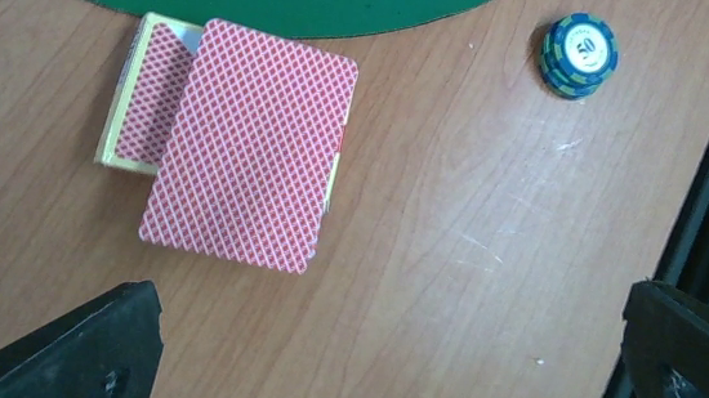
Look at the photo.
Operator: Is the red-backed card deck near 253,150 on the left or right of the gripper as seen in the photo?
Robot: left
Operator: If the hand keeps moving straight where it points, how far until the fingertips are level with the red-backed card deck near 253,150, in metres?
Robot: 0.104 m
